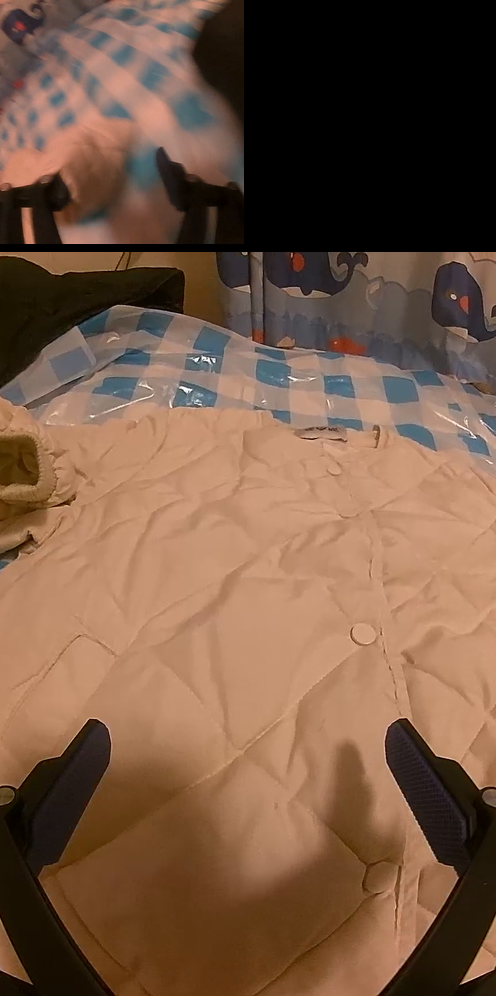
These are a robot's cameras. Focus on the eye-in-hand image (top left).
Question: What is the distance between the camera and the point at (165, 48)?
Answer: roughly 0.237 meters

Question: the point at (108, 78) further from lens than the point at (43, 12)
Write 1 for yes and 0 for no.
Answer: 0

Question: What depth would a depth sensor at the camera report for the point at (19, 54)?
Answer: roughly 0.590 meters

